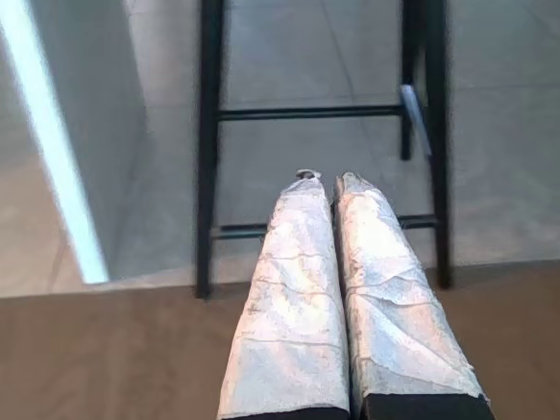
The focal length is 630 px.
**Is the spot at (85, 185) at less than 0.4 metres from the camera?**
nope

**Report the depth value at the spot at (302, 45). Give it in meters.**
1.77 metres

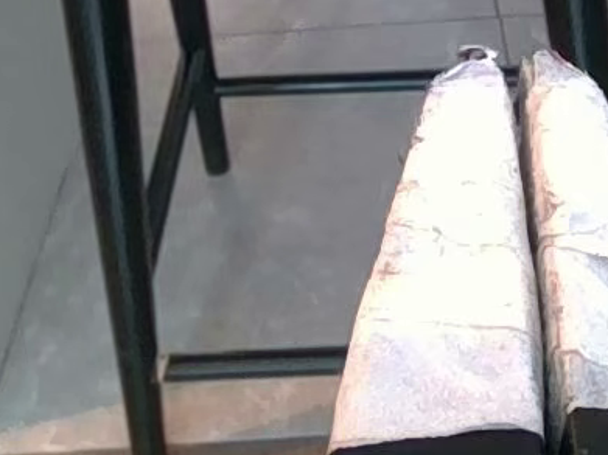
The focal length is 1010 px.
**Is the spot at (198, 67) at less than 0.7 metres from the camera?**
nope

**Report the depth value at the spot at (120, 325). Give it in meters.**
0.75 metres

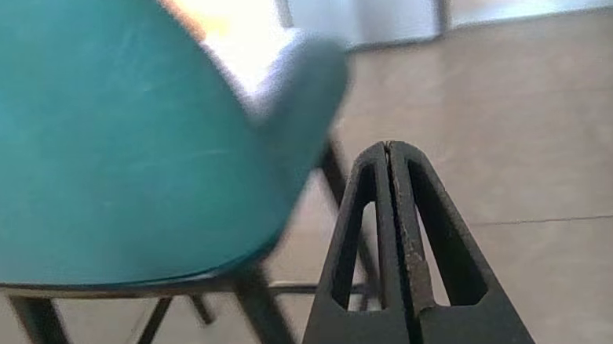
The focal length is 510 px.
**Is the spot at (206, 88) at less than 0.42 metres from the camera?**
yep

**Report the depth value at the spot at (572, 150). Give it in meters.**
1.30 metres

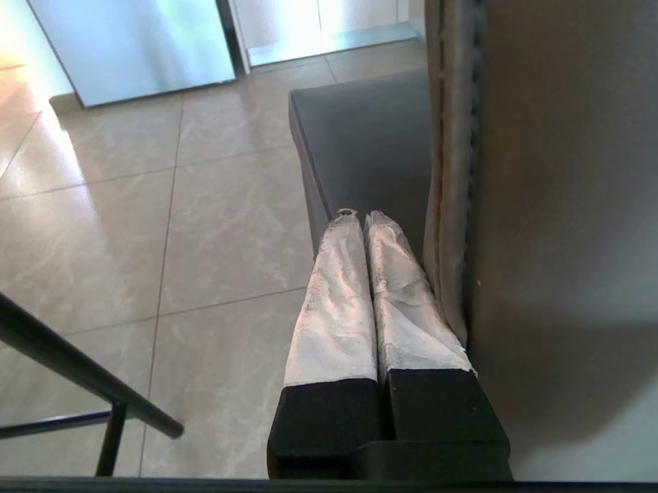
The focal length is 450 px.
**Is the spot at (208, 45) at less than 1.2 metres from the camera?**
nope

**Report the depth value at the spot at (78, 86). Give it in meters.**
1.70 metres

